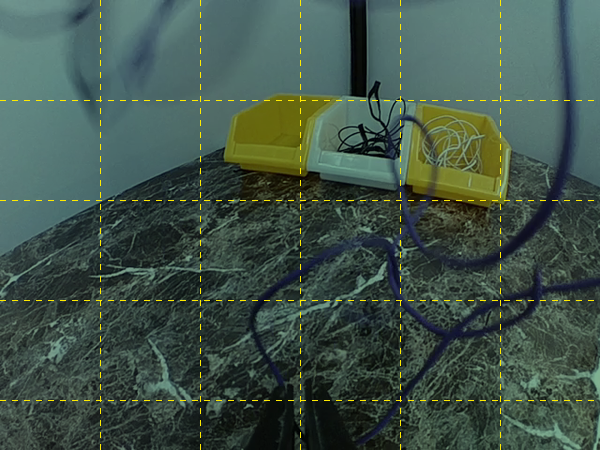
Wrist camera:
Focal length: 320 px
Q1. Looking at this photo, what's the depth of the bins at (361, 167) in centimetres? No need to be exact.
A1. 37 cm

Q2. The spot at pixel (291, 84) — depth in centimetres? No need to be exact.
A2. 64 cm

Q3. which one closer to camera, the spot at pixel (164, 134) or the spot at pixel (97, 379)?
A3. The spot at pixel (97, 379)

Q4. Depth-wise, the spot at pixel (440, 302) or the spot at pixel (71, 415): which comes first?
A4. The spot at pixel (71, 415)

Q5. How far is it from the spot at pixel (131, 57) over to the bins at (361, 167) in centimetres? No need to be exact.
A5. 38 cm

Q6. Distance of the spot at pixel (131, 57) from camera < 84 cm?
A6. Yes

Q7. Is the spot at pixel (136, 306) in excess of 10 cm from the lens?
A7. Yes

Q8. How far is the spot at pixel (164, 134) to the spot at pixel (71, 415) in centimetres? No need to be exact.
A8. 44 cm

